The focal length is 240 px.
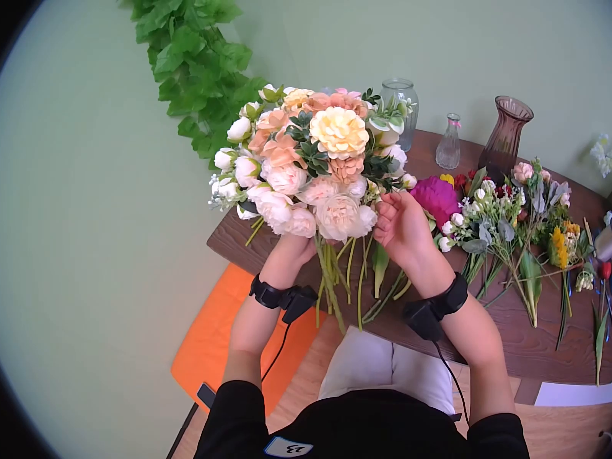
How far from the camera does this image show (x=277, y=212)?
0.655 ft

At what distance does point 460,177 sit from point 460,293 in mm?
339

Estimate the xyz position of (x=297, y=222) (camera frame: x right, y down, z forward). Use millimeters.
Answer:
(-8, -6, 224)

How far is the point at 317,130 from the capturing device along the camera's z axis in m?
0.161

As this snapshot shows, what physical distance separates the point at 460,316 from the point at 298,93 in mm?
337

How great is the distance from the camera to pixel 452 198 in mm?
387

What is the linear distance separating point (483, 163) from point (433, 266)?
16.38 inches

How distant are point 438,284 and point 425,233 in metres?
0.065

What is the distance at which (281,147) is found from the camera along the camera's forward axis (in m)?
0.187

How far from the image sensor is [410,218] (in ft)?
0.865

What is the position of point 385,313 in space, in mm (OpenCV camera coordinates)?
(140, 151, 384)

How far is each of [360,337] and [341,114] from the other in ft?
1.794

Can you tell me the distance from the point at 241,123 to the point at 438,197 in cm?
36.2

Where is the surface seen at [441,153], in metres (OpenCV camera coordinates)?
(0.335, -0.190, 0.492)

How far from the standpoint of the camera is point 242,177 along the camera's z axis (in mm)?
227

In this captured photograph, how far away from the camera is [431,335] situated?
0.261 m

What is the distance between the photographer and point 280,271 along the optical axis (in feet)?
1.035

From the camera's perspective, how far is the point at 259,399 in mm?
277
